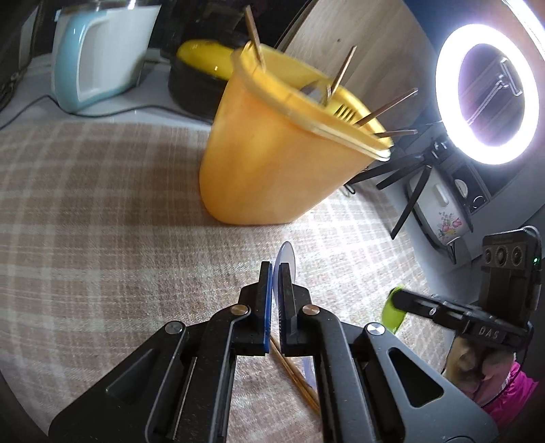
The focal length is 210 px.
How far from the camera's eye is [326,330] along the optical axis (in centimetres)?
6.5

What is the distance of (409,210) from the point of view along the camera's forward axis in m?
0.339

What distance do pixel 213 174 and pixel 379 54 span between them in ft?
1.606

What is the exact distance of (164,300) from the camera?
138 millimetres

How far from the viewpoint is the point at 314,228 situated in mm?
270

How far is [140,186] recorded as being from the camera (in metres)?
0.175

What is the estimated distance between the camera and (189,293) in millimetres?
152

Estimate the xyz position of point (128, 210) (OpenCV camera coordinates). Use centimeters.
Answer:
(-13.0, -0.5, 15.7)

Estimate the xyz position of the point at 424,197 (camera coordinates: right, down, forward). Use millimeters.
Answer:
(442, -54, 497)

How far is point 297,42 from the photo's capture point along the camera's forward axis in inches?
11.52

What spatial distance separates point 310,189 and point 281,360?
153 mm

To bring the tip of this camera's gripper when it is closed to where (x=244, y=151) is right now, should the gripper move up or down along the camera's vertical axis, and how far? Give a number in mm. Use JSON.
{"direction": "up", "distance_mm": 76}

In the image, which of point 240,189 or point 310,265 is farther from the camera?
point 310,265

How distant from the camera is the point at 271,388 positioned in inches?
5.35

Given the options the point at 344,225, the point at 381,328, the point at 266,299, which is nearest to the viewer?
the point at 381,328

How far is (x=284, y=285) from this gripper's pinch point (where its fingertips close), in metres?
0.035

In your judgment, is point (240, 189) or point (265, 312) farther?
point (240, 189)

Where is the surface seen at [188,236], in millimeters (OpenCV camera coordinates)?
(-76, 18, 178)

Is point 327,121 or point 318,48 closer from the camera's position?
point 327,121

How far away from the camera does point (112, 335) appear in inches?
3.94

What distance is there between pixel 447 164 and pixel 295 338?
0.669 metres

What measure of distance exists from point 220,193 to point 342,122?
4.32 inches

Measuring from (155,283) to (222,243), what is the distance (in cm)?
7.4

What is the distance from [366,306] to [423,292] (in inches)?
8.58

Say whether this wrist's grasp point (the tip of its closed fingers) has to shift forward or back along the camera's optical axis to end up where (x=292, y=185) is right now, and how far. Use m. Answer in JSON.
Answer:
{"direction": "forward", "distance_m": 0.032}

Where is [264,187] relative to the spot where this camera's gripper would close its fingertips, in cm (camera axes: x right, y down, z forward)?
(-0.6, -5.6, 2.8)

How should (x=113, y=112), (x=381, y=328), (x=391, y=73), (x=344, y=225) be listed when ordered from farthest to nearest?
(x=391, y=73) → (x=344, y=225) → (x=113, y=112) → (x=381, y=328)
